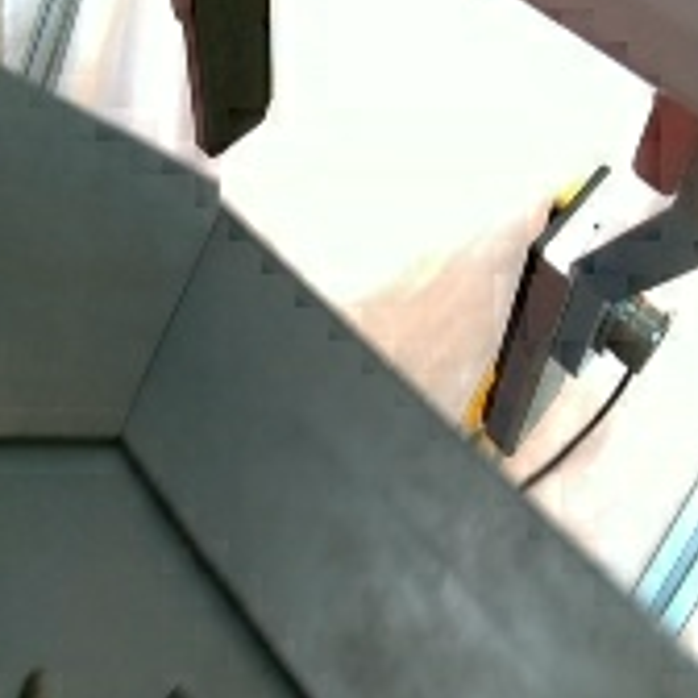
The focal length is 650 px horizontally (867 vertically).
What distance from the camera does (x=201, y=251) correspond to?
0.632 metres

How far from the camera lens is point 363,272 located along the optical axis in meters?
0.690

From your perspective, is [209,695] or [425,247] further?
[425,247]

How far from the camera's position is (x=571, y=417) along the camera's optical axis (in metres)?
0.594

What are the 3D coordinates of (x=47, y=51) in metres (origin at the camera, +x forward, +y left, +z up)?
(0.930, 0.438, 0.324)

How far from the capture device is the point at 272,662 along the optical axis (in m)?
0.443

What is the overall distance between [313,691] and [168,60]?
2.189 feet

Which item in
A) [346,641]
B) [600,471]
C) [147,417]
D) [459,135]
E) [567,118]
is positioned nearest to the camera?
[346,641]

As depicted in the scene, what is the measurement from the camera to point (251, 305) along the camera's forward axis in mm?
596

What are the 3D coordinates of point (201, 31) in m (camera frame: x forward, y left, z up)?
(0.140, 0.032, 0.051)

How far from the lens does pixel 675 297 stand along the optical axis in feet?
1.839

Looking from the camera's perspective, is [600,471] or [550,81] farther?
[550,81]

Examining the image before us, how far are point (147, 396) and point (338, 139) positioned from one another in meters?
0.314

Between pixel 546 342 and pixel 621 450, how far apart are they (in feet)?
1.670

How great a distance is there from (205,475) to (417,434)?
0.564 ft

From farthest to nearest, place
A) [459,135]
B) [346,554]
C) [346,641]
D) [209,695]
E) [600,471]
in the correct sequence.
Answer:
1. [459,135]
2. [600,471]
3. [346,554]
4. [346,641]
5. [209,695]

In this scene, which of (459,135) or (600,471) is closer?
(600,471)

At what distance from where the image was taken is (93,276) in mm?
516

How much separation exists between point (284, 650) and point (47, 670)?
161mm

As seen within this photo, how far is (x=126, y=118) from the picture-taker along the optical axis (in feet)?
2.891

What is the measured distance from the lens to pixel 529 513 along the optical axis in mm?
500

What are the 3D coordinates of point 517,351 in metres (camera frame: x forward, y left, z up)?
(0.113, -0.029, 0.000)

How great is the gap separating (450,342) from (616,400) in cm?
15.8
